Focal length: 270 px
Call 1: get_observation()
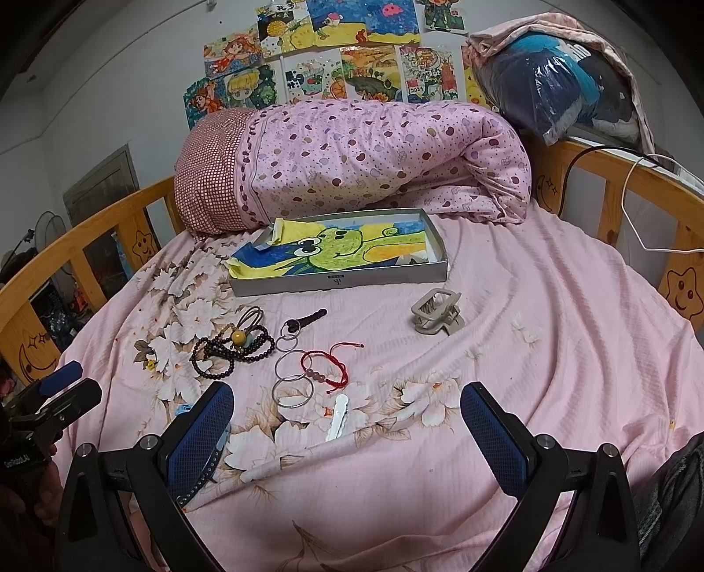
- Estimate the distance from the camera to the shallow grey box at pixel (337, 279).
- It's 0.389 m away.
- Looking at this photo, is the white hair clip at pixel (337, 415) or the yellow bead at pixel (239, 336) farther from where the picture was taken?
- My answer is the yellow bead.
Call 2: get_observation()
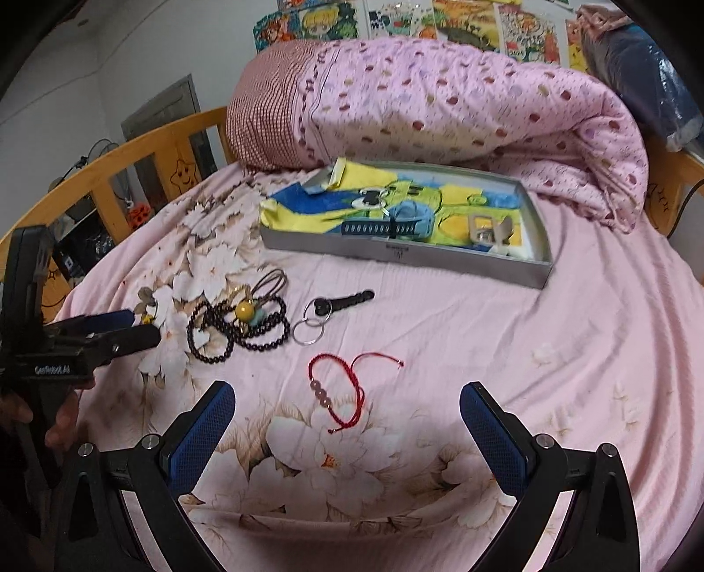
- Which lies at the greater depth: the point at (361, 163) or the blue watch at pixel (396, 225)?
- The point at (361, 163).
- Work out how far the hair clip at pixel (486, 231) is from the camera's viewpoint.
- Estimated at 0.253 m.
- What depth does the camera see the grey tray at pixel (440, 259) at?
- That's 0.252 m.
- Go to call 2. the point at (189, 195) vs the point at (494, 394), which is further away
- Probably the point at (189, 195).
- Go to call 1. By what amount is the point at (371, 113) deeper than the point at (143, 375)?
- My estimate is 0.233 m.
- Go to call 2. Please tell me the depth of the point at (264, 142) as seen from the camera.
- Roughly 0.499 m.
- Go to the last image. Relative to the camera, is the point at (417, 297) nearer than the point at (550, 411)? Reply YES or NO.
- NO
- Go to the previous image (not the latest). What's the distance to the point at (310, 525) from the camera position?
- 0.154 m from the camera.
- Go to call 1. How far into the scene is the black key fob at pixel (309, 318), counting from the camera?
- About 0.355 m from the camera.
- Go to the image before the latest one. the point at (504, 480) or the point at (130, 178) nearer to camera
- The point at (504, 480) is in front.
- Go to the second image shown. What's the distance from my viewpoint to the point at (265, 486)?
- Roughly 0.141 m.
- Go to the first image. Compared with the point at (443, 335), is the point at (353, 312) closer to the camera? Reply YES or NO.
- NO
